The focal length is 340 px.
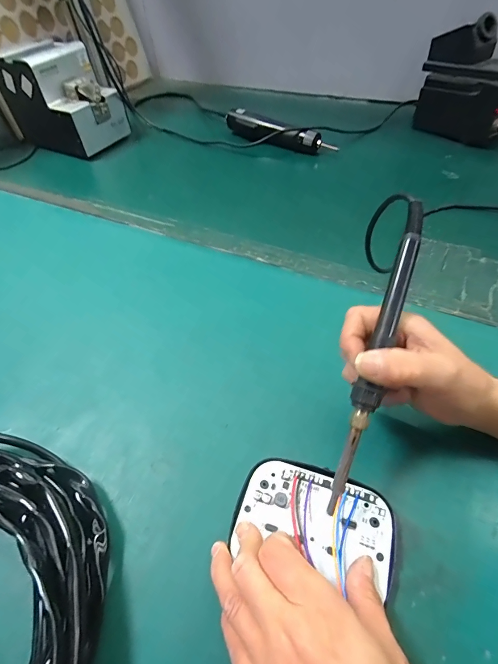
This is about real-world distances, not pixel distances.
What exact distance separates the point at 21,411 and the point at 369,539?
31.5 centimetres

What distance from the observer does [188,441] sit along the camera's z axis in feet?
0.93

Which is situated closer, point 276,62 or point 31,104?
point 31,104

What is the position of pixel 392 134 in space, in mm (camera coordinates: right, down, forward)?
(271, -372, 663)

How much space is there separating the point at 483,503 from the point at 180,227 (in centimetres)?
46.2

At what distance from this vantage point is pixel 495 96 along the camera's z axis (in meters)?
0.57

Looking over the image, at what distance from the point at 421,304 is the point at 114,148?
2.259 ft

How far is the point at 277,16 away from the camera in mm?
740

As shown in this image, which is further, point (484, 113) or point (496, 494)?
point (484, 113)

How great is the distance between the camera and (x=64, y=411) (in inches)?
12.41

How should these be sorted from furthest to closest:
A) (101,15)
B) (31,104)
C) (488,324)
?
1. (101,15)
2. (31,104)
3. (488,324)

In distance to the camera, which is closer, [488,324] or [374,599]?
[374,599]

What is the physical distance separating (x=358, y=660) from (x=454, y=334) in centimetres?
32.1

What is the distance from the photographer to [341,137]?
2.122 ft

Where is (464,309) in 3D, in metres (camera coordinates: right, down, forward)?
(0.232, -0.024, 0.372)

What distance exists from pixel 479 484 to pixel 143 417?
27.6 centimetres

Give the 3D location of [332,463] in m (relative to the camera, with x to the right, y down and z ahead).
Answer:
(0.064, 0.103, 0.262)

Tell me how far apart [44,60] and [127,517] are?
0.74 meters

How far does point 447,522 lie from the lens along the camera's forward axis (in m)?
0.24

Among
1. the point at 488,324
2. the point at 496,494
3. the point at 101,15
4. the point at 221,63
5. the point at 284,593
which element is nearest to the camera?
the point at 284,593

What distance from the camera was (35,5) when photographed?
713mm

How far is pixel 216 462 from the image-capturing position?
0.892 ft

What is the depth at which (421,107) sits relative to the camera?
2.146ft
